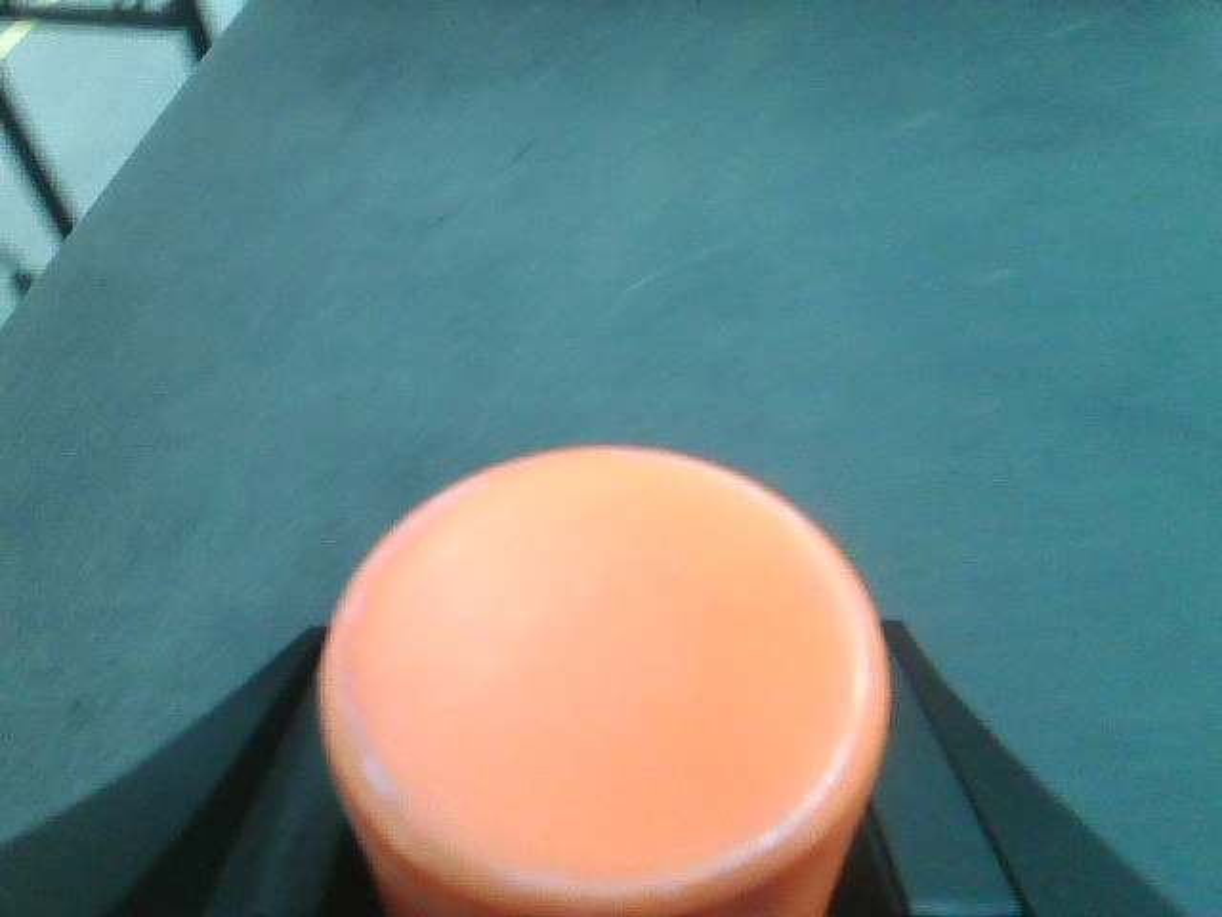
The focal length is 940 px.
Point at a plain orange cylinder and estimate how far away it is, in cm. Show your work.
Pixel: (604, 679)
Opposite edges: (321, 682), (886, 682)
Size in pixels = 886 − 321 = 565 px
True size ≈ 4.6 cm
Depth = focal length × true size / size in pixels = 940 × 4.6 / 565 = 7.7 cm
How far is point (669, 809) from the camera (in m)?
0.068
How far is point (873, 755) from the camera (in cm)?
7.2
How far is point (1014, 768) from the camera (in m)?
0.085
